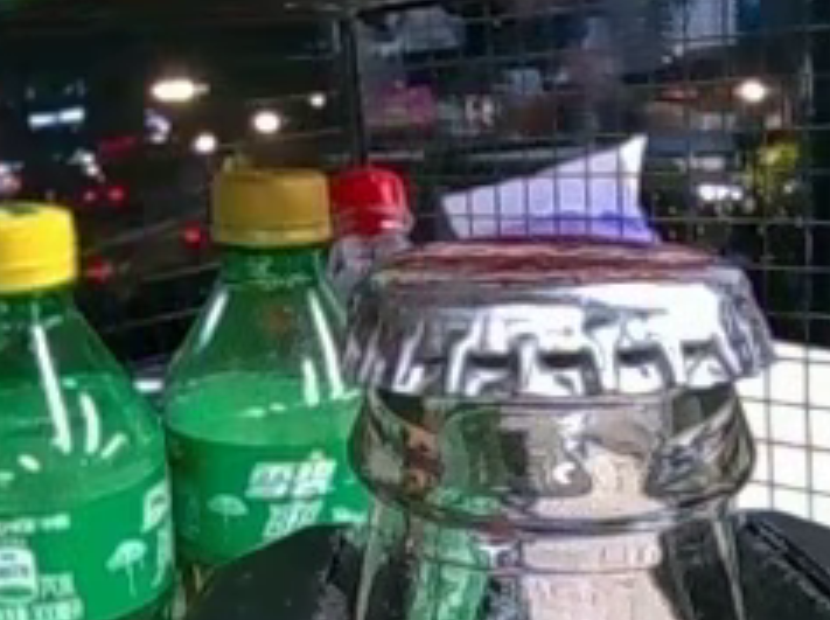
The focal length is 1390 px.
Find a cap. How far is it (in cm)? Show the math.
Pixel: (530, 317)
Opposite edges: (351, 320), (761, 320)
Span in the image = 761 - 351 = 410 px
Real span ≈ 2.6 cm
Distance from the camera = focal length * real span / span in the image = 1390 * 2.6 / 410 = 8.8 cm
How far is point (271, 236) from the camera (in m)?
0.352
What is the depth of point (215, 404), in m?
0.356
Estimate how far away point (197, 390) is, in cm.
36.0
